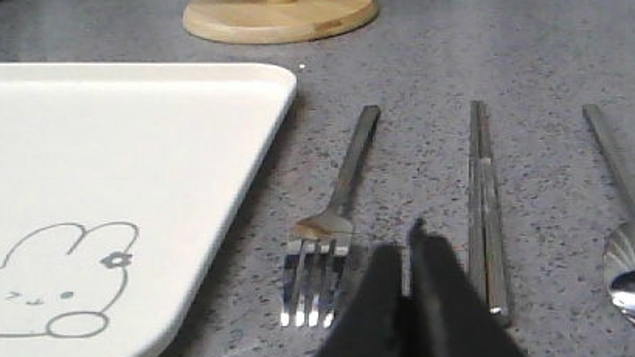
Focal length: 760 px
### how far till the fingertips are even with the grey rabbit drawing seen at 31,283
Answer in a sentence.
Along where the gripper points, the separation between its tips and the grey rabbit drawing seen at 31,283 is 14.3 cm.

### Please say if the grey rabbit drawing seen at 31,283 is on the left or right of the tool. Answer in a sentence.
Relative to the gripper, the grey rabbit drawing seen at 31,283 is on the left.

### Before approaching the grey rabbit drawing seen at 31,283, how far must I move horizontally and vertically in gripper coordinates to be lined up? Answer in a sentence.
The alignment correction needed for the grey rabbit drawing seen at 31,283 in the gripper frame is 13.9 cm left and 9.7 cm down.

